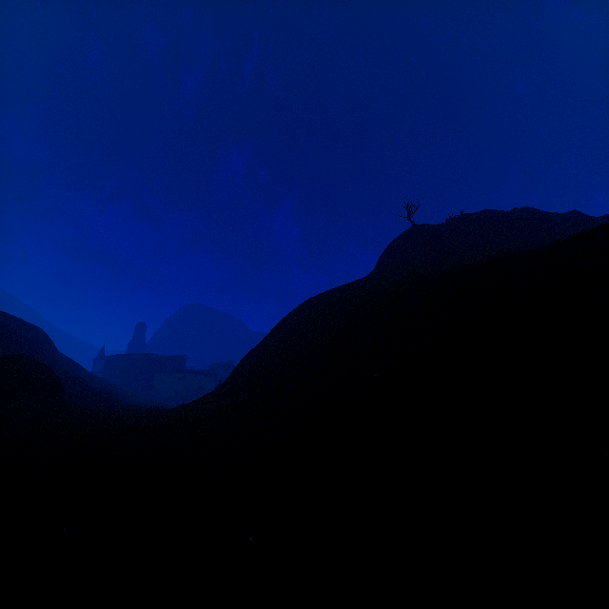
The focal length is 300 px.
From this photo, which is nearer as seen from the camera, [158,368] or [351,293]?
[351,293]

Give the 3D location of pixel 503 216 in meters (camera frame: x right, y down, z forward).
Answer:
(20.13, -8.89, 30.75)

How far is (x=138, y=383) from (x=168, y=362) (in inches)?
351

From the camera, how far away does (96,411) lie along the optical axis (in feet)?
71.0

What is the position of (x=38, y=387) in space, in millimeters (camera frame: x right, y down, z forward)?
(-16609, 5200, 19016)

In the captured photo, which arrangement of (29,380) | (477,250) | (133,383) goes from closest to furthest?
(29,380), (477,250), (133,383)

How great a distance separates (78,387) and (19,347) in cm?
831

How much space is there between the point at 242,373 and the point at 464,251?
2109cm

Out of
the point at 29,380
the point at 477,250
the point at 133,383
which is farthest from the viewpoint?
the point at 133,383

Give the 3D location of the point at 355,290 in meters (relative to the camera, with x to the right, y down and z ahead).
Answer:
(3.83, -1.04, 22.91)

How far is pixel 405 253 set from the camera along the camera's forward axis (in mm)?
31141

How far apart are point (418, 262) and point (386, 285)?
415 inches

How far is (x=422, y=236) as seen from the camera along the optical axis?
105ft

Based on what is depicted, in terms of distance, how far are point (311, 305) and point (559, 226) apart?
2391cm

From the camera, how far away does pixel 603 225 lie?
11148mm

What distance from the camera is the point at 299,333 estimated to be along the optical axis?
2184cm

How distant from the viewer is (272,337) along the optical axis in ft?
80.0

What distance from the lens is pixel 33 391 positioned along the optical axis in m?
18.6

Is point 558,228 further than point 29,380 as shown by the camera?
Yes

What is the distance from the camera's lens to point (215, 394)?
21188 mm

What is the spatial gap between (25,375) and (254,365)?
1378 cm

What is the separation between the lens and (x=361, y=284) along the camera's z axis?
24562mm
